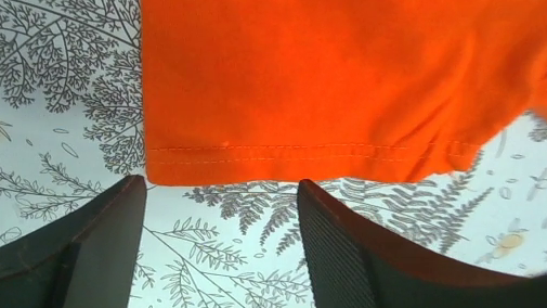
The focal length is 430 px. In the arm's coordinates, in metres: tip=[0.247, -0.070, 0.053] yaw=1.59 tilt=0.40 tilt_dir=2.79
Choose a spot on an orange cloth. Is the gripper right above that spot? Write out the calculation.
Orange cloth: at (355, 24)
Where the gripper would land: (205, 137)
Gap right in the image ~ 0.056 m
Gap up in the image ~ 0.048 m
Image right, in the arm's axes = (cos(yaw), sin(yaw)) = (cos(1.59), sin(1.59)) = (-0.019, 1.000)
Image up, in the arm's axes = (-sin(yaw), cos(yaw)) = (-1.000, -0.019)
Move = gap right * image right + gap up * image up = 0.056 * (-0.019, 1.000) + 0.048 * (-1.000, -0.019) = (-0.049, 0.055) m
Target = tip + move = (0.247, -0.070) + (-0.049, 0.055) = (0.198, -0.015) m
Length of the move = sqrt((-0.049)**2 + 0.055**2) = 0.074 m
Lined up (within 0.02 m)? 0.074 >= 0.02, so no
